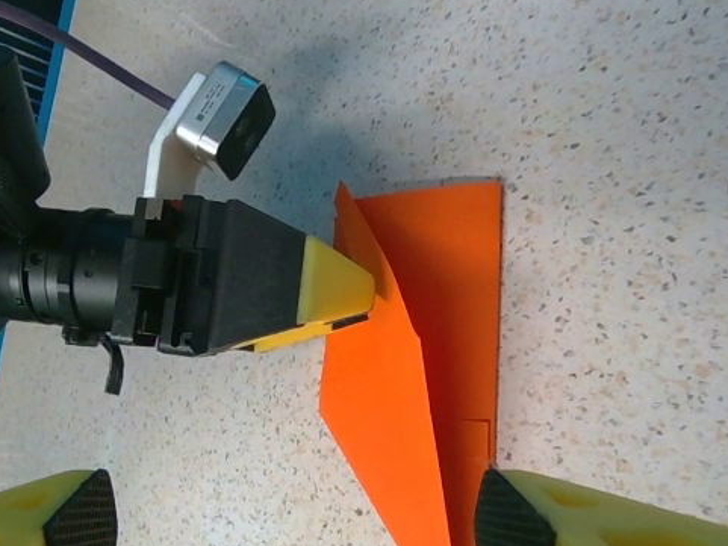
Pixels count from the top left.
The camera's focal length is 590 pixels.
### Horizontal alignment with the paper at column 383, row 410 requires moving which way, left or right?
right

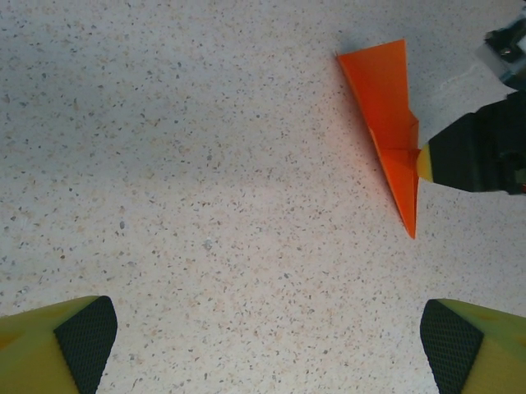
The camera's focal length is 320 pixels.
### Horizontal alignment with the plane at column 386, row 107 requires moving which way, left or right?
right

